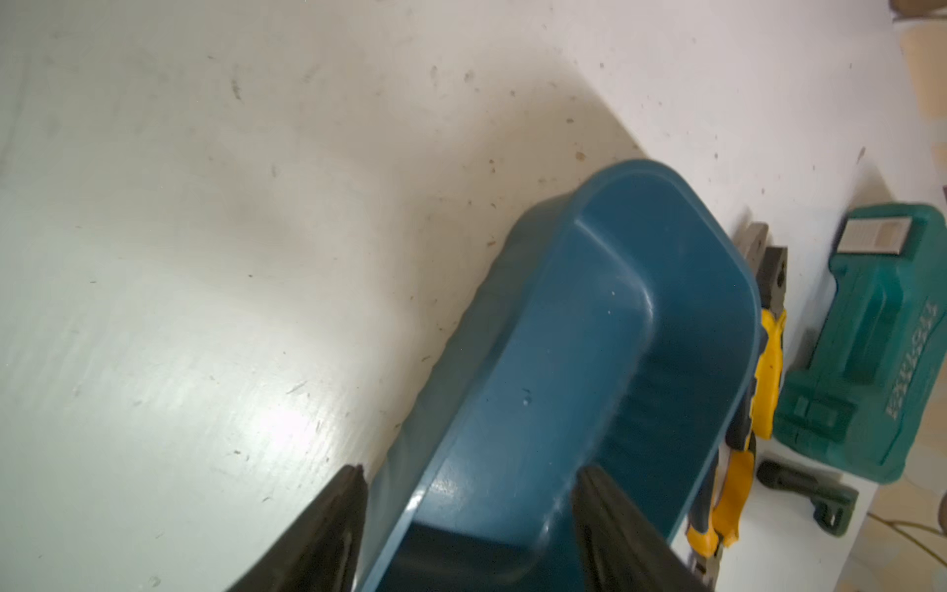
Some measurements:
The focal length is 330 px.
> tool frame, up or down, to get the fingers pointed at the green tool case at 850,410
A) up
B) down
B
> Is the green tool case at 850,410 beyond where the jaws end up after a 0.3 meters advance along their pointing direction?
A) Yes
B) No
B
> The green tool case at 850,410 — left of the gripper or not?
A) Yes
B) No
B
